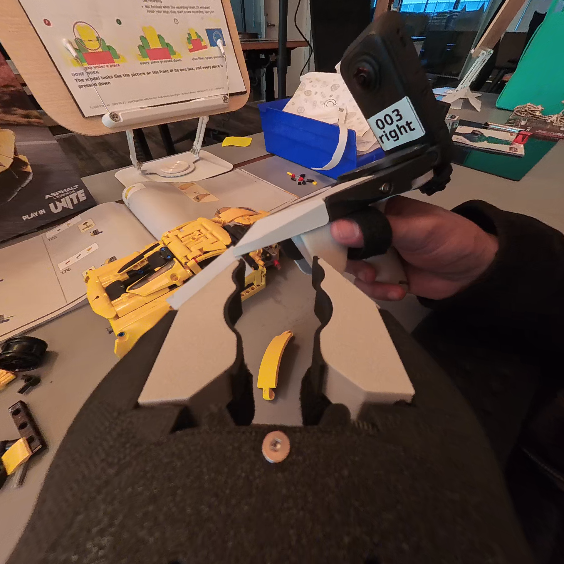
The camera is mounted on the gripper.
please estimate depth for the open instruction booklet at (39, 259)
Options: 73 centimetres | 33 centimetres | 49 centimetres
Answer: 33 centimetres
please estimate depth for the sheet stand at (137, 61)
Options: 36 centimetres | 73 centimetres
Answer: 36 centimetres
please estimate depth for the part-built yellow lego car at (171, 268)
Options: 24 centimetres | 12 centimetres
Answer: 24 centimetres
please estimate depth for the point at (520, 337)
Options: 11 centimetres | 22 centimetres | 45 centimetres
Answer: 22 centimetres
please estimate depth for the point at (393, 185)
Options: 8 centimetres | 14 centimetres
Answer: 14 centimetres
